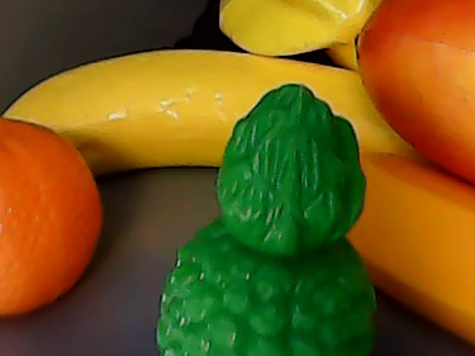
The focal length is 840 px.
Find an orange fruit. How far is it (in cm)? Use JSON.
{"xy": [4, 193], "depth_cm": 19.9}
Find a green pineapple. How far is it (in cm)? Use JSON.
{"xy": [266, 324], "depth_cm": 14.5}
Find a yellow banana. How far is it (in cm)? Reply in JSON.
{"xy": [156, 109], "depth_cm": 26.2}
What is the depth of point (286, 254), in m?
0.14
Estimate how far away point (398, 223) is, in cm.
19.3
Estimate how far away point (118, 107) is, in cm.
26.5
